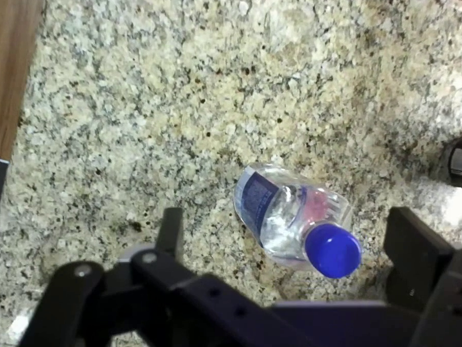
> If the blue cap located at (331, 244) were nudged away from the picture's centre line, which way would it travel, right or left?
right
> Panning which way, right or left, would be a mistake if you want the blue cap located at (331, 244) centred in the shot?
left
